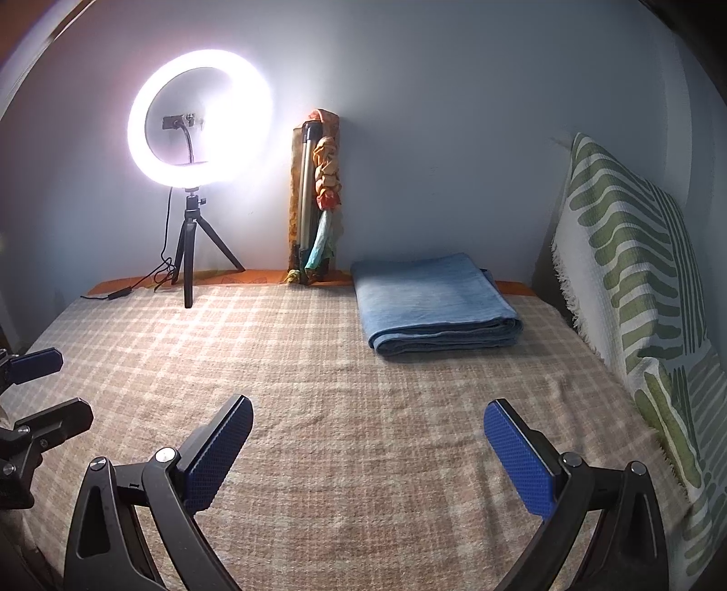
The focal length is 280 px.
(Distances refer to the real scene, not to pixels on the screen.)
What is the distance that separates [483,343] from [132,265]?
2.552 feet

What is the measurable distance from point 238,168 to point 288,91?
0.173 metres

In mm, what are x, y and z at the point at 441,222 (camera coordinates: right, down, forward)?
(160, -190, 549)

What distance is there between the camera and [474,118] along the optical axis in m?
0.424

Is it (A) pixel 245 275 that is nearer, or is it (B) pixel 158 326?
(B) pixel 158 326

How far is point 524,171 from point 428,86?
27.5cm

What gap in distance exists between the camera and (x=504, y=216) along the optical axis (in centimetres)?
54.6

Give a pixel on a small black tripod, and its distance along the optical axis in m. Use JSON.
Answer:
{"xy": [187, 253], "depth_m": 0.417}

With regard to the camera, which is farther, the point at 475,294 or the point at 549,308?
the point at 549,308

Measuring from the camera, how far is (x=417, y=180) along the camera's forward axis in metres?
0.497

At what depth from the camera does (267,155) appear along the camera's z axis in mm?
435

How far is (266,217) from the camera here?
50.3cm

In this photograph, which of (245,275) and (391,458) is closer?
(391,458)

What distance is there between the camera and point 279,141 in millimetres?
423

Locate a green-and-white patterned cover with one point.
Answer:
[635,281]

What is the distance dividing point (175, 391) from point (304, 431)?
17.2 centimetres

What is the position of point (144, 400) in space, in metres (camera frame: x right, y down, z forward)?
(-0.269, 0.105, 0.255)

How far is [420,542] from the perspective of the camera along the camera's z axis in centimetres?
16.6

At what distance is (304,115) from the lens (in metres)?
0.405
